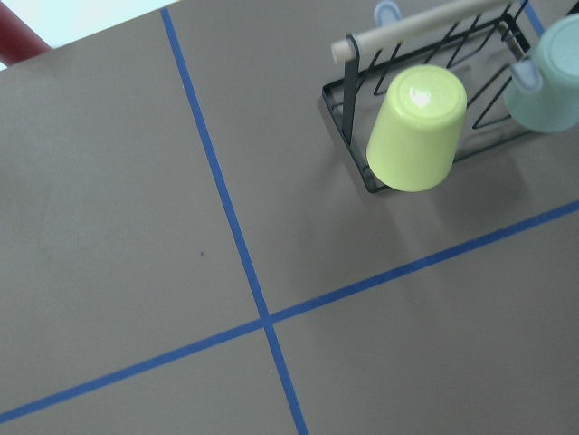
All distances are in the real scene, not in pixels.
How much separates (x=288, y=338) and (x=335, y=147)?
21.5cm

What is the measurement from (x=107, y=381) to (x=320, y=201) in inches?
11.82

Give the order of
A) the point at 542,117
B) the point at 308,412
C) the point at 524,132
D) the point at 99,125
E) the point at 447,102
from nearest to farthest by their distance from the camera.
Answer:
the point at 447,102
the point at 542,117
the point at 308,412
the point at 524,132
the point at 99,125

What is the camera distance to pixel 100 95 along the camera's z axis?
0.510m

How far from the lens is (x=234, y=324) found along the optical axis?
44.8 centimetres

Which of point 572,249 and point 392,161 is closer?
point 392,161

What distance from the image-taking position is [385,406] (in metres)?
0.422

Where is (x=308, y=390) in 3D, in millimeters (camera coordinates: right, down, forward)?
(19, 175, 431)

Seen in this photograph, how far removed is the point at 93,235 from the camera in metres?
0.479

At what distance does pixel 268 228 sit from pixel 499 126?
0.278m

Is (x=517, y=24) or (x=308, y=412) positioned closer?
(x=308, y=412)

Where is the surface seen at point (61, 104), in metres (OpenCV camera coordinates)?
(-0.279, -0.140, 0.512)

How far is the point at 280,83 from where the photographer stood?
0.492 meters

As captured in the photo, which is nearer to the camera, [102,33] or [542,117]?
[542,117]

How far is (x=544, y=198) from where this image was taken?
0.444 meters

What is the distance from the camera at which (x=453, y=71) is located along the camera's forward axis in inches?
18.77

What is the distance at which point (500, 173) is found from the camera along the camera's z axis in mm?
453

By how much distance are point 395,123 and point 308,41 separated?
24.2 cm

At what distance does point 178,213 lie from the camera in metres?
0.475

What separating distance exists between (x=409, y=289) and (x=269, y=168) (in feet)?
0.661

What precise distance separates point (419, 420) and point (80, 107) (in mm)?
518

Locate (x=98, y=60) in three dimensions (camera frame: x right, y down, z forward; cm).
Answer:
(-23.6, -19.6, 51.8)

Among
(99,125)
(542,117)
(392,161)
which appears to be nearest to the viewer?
(392,161)
